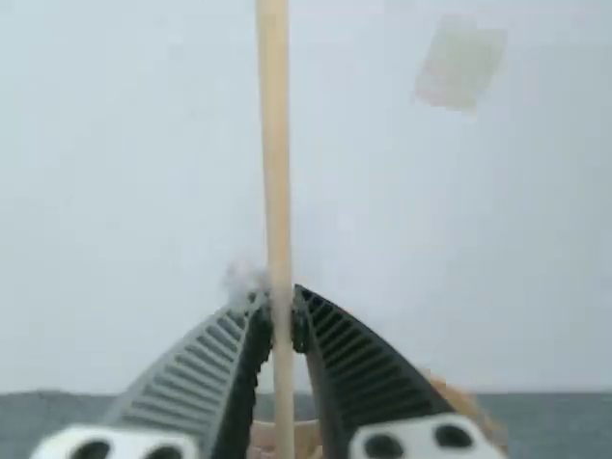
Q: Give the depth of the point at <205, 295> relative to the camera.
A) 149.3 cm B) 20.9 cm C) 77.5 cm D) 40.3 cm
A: D
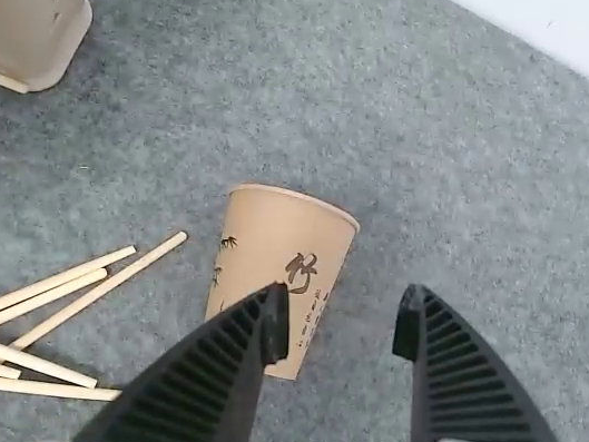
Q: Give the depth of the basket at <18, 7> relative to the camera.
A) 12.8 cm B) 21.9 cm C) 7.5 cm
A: B
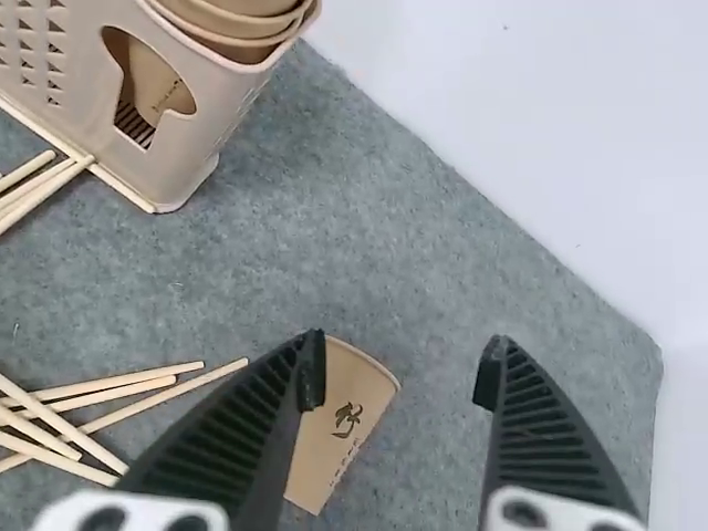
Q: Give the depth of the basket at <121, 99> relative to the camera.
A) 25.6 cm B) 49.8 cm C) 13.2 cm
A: A
